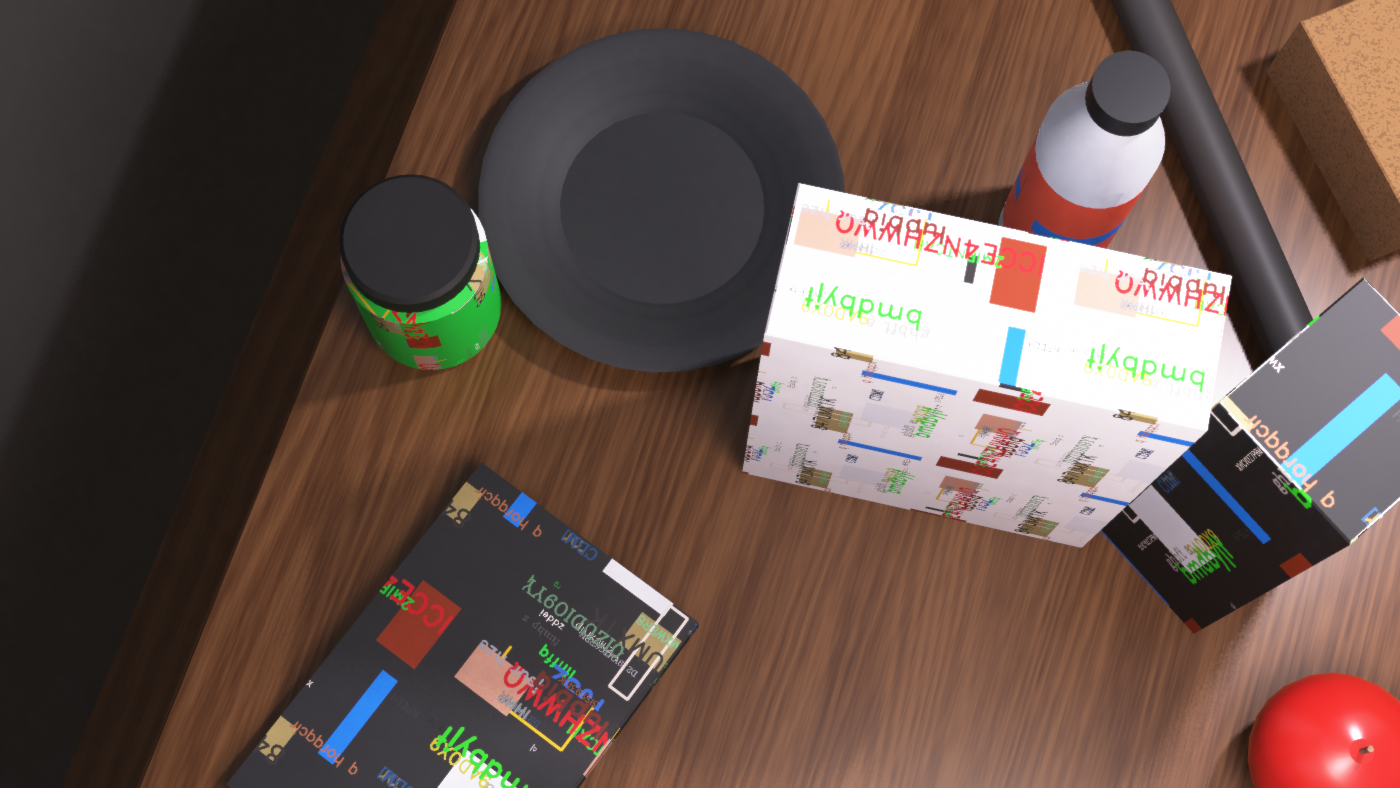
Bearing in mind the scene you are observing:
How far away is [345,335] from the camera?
88.0cm

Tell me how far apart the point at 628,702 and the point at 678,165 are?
0.816ft

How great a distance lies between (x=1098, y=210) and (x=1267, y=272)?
11.3 centimetres

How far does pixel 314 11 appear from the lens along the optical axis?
143.8 centimetres

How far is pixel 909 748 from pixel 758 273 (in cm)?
22.1

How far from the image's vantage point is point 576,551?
84.1cm

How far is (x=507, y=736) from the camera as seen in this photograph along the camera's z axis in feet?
2.687

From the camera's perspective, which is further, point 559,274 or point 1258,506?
point 559,274

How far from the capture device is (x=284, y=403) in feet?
4.960

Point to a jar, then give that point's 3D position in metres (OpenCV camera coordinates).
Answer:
(420, 271), at (-0.113, -0.050, 0.789)

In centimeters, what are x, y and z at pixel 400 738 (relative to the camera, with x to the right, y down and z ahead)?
(-12.6, 14.5, 81.8)

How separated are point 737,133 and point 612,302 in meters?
0.101

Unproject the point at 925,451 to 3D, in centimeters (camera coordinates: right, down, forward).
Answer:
(8.8, 2.3, 76.3)

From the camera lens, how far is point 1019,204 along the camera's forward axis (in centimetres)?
84.7

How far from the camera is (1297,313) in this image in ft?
2.831

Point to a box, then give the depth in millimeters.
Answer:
(978, 367), 662 millimeters

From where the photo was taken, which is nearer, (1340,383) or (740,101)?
(1340,383)

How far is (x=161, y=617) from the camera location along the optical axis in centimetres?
146.6

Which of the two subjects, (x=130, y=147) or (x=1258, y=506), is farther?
(x=130, y=147)
